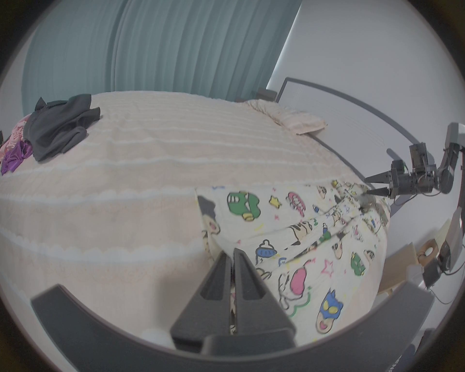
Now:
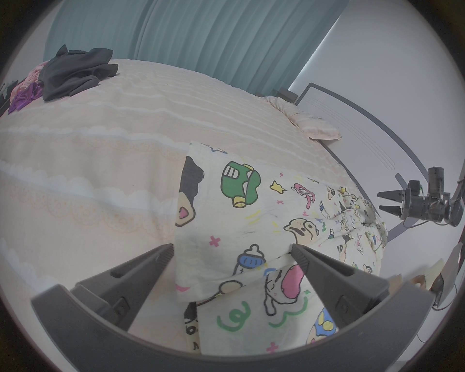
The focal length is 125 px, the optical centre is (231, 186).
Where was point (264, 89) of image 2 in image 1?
[243, 92]
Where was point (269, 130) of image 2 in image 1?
[257, 143]
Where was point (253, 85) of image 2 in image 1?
[232, 89]
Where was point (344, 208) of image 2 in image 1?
[339, 200]
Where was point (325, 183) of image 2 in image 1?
[317, 182]
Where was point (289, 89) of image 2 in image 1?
[267, 88]
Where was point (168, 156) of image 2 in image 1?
[180, 207]
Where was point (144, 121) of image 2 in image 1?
[147, 175]
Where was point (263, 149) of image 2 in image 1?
[255, 169]
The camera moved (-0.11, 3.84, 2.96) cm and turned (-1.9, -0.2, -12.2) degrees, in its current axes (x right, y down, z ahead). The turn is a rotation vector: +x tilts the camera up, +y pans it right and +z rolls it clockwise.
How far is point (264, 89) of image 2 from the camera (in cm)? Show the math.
Match in image 1: (243, 92)
Lens distortion: too large to triangulate
Estimated depth ≈ 131.3 cm
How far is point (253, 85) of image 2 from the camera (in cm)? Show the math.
Match in image 1: (232, 89)
Lens distortion: too large to triangulate
Estimated depth ≈ 122.7 cm
